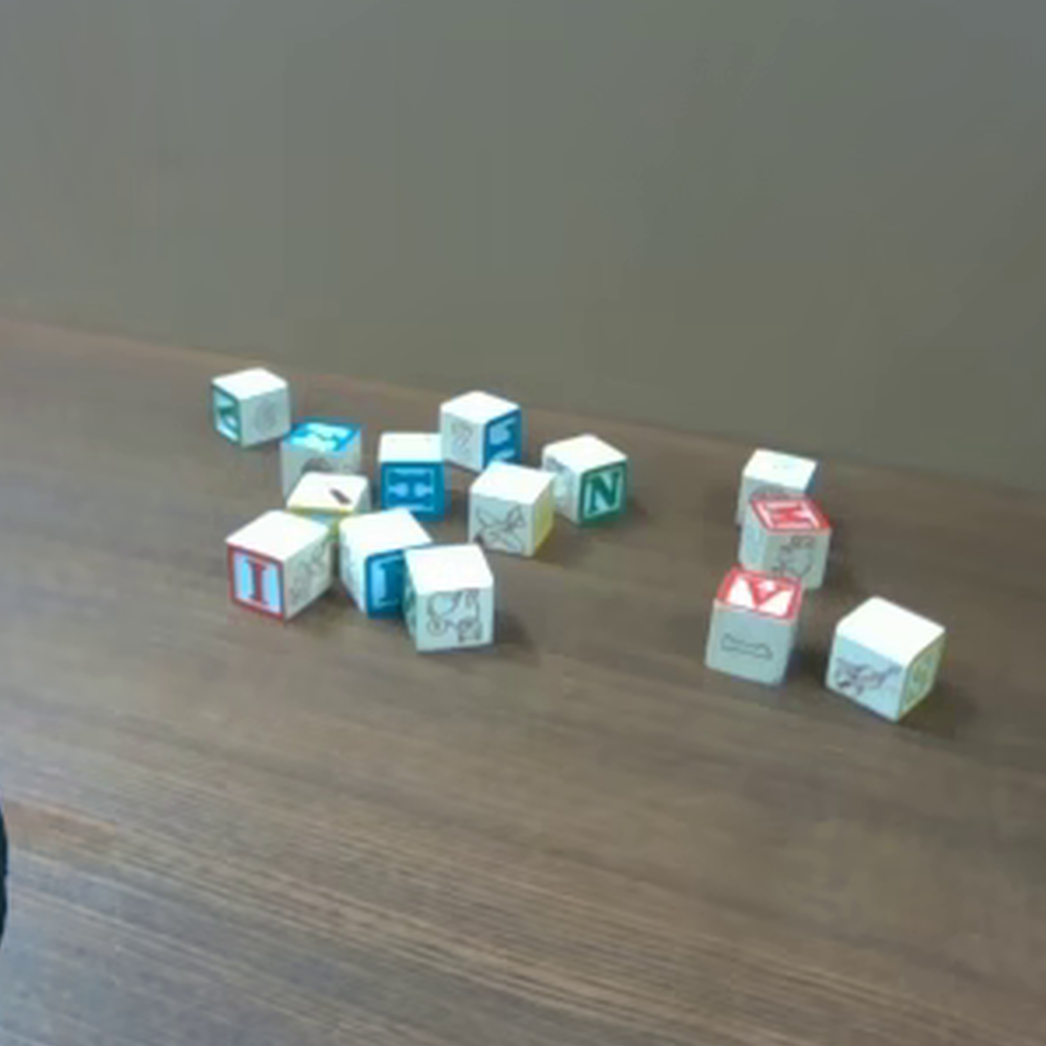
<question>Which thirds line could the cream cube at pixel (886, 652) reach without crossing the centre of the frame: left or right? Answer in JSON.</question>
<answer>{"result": "right"}</answer>
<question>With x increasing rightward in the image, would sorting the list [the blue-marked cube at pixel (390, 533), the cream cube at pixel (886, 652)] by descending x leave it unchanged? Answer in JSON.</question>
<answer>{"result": "no"}</answer>
